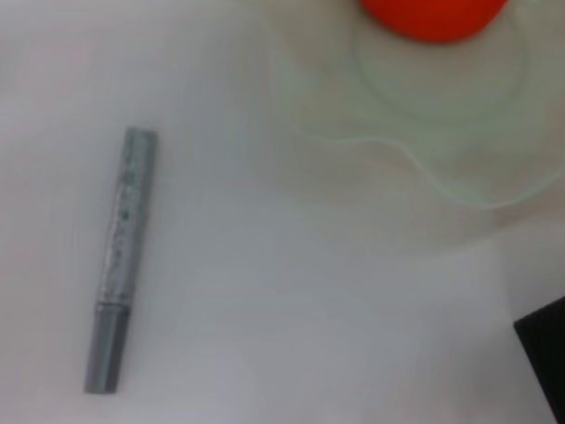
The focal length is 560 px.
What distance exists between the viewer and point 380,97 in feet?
0.879

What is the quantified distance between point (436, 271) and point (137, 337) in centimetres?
12.5

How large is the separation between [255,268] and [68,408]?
8.7cm

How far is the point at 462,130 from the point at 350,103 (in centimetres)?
5.4

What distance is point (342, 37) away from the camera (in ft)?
0.914

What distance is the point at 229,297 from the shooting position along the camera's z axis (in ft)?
0.752

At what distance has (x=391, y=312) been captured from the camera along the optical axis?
0.757 feet

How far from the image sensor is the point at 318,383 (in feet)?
0.718

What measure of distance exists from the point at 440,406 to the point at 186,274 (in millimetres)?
113

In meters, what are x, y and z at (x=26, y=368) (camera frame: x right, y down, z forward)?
(-0.096, 0.059, 0.215)

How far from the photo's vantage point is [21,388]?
0.212m

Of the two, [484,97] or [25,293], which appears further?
[484,97]

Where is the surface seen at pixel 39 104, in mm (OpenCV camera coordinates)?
(-109, -48, 257)

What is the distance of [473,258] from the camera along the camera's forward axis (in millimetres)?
242

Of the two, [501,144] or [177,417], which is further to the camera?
[501,144]

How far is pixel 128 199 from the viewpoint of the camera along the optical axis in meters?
0.233

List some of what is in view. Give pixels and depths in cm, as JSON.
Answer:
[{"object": "marker", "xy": [120, 258], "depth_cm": 22.3}]

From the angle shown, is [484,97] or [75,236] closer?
[75,236]
